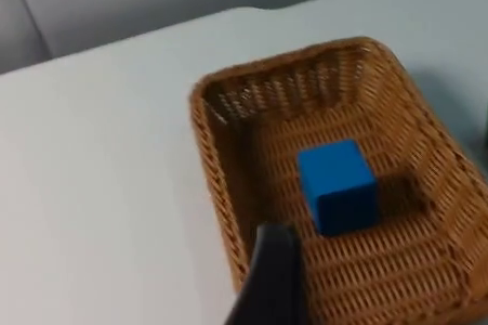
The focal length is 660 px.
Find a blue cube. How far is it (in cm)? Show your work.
Pixel: (335, 184)
Opposite edges: (329, 143), (350, 230)
Size in the image = √((350 − 329)² + (230 − 143)²) = 89 px
Actual size ≈ 7.2 cm
Depth = focal length × actual size ÷ size in the image = 660 × 7.2 ÷ 89 = 53.4 cm
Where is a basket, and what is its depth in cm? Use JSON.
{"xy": [211, 152], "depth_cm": 56.2}
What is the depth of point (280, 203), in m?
0.58
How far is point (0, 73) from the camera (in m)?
0.87
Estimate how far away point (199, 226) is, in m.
0.58
